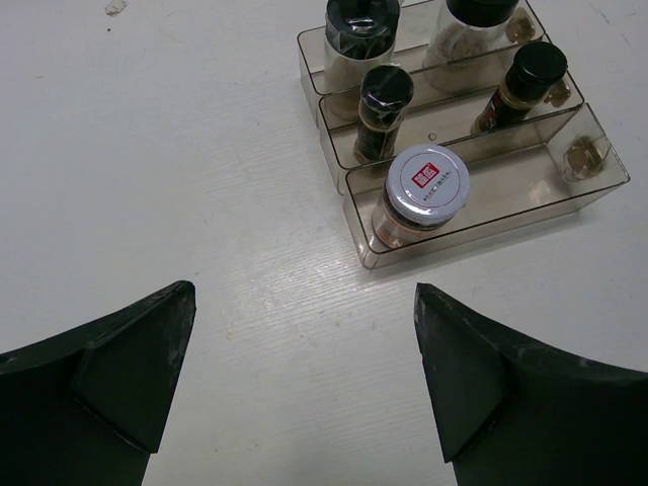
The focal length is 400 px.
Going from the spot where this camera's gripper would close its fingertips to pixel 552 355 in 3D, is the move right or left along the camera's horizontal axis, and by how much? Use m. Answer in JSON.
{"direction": "right", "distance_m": 0.053}

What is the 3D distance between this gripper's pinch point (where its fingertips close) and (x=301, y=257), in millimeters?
232

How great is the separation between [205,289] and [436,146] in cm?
24.0

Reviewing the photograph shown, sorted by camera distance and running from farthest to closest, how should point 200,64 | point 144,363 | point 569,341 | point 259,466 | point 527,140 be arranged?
point 200,64 → point 527,140 → point 569,341 → point 259,466 → point 144,363

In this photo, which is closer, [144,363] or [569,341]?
[144,363]

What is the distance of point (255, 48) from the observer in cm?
45.5

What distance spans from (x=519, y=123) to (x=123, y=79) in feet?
1.374

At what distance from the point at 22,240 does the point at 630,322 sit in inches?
22.98

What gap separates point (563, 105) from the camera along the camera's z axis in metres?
0.374

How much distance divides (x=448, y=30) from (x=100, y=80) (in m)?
0.375

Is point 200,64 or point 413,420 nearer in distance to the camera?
point 413,420

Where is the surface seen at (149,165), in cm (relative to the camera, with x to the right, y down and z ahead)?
(-17.4, -8.5, 41.3)

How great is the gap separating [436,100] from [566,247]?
0.199 metres

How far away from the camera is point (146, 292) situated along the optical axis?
0.375m

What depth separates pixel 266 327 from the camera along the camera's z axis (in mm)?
363

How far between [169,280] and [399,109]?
0.256 meters

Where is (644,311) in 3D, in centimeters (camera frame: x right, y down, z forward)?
(30.0, 5.9, 36.0)

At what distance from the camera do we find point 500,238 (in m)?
0.384

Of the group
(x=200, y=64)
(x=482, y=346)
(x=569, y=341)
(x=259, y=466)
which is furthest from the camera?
(x=200, y=64)

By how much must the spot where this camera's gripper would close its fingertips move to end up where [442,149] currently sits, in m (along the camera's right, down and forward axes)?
(0.102, -0.091, 0.152)

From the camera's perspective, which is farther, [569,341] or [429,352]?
[569,341]

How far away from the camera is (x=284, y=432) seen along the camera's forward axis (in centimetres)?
33.7

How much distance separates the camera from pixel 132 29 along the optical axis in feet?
1.526

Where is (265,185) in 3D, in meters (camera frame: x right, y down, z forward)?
(-0.051, -0.062, 0.404)

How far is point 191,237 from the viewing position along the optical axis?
1.278ft

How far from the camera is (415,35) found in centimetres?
44.3

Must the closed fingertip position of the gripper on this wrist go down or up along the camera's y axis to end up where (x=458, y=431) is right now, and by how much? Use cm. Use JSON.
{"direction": "down", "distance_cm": 3.0}
